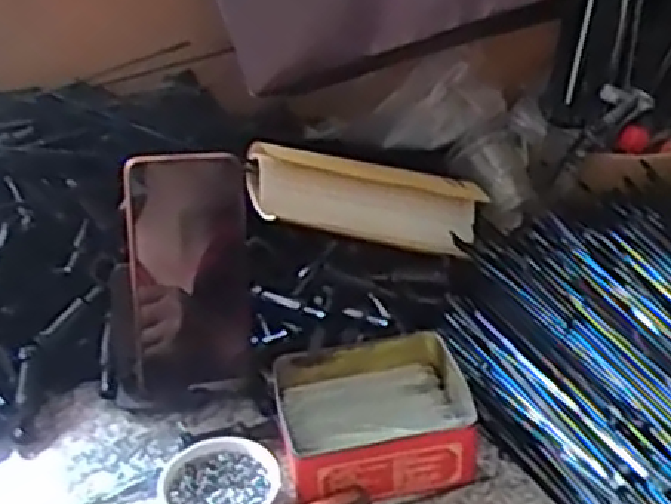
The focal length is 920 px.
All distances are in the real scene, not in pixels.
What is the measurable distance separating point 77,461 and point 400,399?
229mm

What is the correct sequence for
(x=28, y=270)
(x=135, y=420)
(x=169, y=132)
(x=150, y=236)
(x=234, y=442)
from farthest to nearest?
(x=150, y=236) > (x=169, y=132) > (x=28, y=270) > (x=135, y=420) > (x=234, y=442)

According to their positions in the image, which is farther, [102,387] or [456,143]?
[456,143]

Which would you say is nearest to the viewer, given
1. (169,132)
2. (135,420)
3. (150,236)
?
(135,420)

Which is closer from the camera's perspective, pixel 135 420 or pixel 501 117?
pixel 135 420

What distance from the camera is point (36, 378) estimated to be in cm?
69.6

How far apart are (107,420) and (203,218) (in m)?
0.686

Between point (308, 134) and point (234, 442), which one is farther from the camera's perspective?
point (308, 134)

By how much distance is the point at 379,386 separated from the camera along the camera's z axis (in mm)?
665

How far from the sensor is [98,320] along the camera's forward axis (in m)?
0.711

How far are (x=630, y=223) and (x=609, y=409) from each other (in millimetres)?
171

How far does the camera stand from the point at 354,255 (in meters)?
0.752

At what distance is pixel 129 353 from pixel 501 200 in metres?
0.359

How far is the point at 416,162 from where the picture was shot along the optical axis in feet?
2.873

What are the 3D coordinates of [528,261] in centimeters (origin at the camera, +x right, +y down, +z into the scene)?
(14.7, 0.7, 70.4)

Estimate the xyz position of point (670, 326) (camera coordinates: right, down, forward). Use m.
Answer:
(0.216, 0.048, 0.594)

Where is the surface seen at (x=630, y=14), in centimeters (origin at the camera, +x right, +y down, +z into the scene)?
(26.0, -21.0, 80.6)

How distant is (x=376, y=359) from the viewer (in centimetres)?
66.5

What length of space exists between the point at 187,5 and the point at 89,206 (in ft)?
0.944

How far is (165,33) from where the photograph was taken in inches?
38.43

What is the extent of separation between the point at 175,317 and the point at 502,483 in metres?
0.566

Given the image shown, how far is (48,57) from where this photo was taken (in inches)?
37.89

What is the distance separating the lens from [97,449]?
2.152 feet
